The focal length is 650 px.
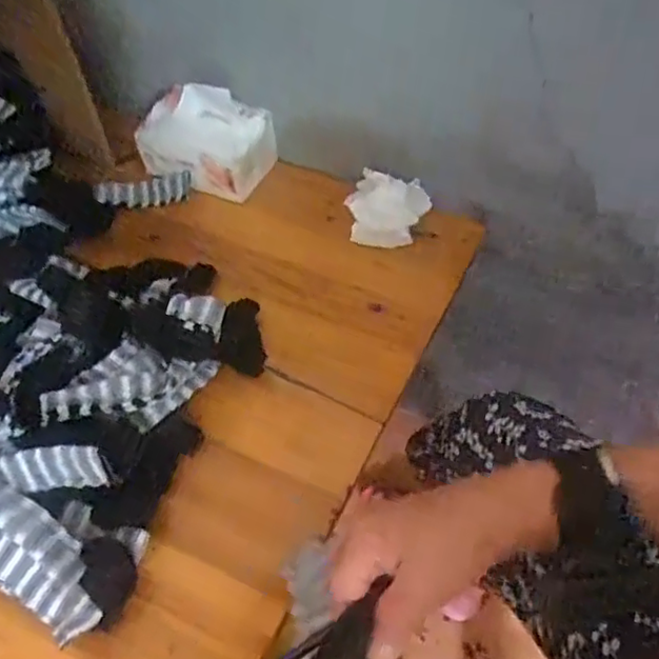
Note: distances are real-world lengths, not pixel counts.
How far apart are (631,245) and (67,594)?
56.7cm

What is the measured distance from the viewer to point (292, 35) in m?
0.647

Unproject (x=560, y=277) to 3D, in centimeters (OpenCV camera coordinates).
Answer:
(24.9, -5.6, 70.4)

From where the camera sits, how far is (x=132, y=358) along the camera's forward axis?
1.742 feet

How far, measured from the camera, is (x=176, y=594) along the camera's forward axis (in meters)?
0.491

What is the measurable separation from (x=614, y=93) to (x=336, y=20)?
0.828ft

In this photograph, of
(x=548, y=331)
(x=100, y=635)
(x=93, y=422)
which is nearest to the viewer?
(x=100, y=635)

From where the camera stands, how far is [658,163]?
23.02 inches

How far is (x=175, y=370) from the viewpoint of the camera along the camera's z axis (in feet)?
1.761

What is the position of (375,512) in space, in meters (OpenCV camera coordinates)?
(0.026, 0.104, 0.374)

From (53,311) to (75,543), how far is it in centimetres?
19.5

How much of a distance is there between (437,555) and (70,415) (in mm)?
303

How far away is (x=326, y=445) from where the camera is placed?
0.555 metres

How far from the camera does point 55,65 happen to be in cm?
67.3

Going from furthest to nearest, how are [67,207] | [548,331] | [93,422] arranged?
1. [548,331]
2. [67,207]
3. [93,422]

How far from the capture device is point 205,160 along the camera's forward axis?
704mm

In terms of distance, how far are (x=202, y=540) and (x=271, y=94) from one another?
48.6 cm

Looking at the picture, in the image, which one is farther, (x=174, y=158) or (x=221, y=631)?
(x=174, y=158)

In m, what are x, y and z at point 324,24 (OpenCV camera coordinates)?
(-0.004, -0.285, 0.611)

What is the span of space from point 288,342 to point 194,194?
23.6 centimetres

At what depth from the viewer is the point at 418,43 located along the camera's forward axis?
571mm

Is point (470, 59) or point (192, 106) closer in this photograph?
point (470, 59)

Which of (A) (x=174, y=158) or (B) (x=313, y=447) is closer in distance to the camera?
(B) (x=313, y=447)
